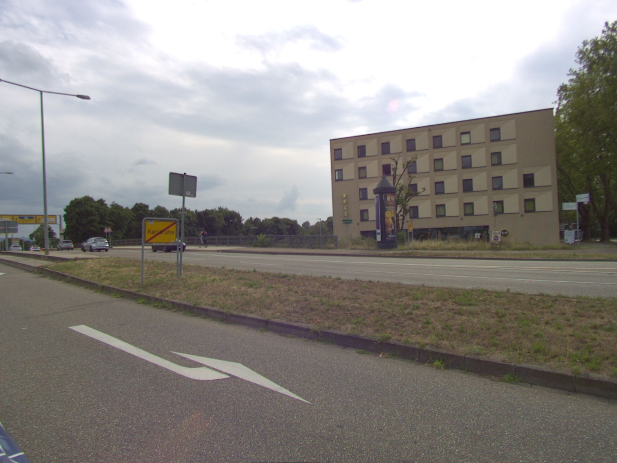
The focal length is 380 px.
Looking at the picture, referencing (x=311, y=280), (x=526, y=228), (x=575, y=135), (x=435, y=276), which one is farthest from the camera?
(x=575, y=135)

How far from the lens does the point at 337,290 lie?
788 cm

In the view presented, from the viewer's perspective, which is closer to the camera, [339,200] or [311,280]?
[311,280]

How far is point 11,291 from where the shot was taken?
10700 millimetres

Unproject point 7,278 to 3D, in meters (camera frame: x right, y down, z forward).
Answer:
(-11.60, 1.78, 14.32)

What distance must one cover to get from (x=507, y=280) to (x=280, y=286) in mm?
5868

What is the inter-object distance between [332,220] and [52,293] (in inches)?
1713

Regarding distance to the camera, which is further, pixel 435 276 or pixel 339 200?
pixel 339 200

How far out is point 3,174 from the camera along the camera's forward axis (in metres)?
49.4

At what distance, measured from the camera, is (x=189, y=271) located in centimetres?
1170

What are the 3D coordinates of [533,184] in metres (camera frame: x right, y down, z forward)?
(26.64, -5.46, 47.07)

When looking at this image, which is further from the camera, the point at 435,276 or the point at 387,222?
the point at 387,222

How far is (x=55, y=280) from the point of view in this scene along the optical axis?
13.3m

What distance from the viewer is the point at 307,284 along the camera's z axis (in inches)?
335

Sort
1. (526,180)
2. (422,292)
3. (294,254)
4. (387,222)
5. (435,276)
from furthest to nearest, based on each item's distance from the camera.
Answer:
(526,180), (387,222), (294,254), (435,276), (422,292)

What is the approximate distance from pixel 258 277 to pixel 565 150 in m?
58.9

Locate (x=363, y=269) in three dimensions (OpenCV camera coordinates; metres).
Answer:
(1.93, 1.33, 13.77)

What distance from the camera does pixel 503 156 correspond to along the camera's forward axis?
4534cm

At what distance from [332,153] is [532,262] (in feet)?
123

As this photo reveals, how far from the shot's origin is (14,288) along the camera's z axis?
1126 cm

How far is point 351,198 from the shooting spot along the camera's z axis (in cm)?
5140

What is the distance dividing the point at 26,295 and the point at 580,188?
66.6 m

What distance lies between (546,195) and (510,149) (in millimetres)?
6230
